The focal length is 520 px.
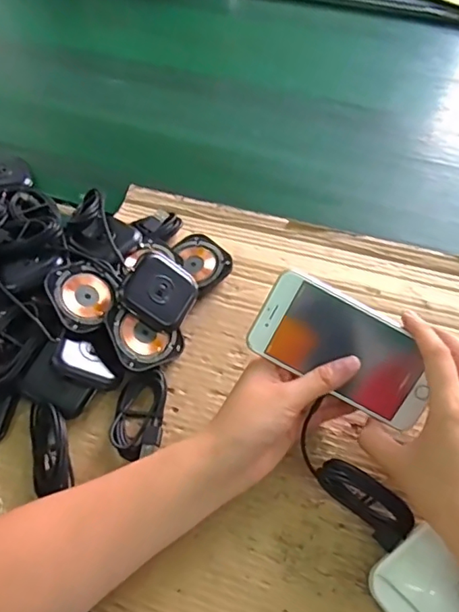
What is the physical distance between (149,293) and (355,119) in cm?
36.4

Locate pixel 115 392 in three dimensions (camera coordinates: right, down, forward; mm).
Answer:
(-96, 75, 426)

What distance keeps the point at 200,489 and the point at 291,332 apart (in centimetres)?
12.9

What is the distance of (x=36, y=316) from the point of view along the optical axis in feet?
1.386

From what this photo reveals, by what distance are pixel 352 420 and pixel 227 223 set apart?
0.769 ft

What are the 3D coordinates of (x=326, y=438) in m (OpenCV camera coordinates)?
(0.078, 0.110, 0.408)

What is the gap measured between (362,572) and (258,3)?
685 mm

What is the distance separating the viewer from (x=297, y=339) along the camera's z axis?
0.376 m

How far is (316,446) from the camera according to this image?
40.1cm

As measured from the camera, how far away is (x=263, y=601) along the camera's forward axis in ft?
1.136

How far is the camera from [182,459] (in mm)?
339

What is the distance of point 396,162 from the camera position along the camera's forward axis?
2.028ft

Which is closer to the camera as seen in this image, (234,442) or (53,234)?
(234,442)

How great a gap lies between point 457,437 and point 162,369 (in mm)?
236

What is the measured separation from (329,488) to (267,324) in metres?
0.128

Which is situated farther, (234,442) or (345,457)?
(345,457)

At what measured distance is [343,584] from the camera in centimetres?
35.2

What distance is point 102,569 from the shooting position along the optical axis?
1.063 feet

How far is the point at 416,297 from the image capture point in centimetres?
46.6

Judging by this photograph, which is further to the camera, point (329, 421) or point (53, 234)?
point (53, 234)

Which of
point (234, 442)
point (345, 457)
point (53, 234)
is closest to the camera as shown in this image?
point (234, 442)

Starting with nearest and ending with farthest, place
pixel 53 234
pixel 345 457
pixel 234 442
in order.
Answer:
pixel 234 442, pixel 345 457, pixel 53 234

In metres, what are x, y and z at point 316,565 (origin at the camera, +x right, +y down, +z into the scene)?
(0.064, 0.193, 0.359)
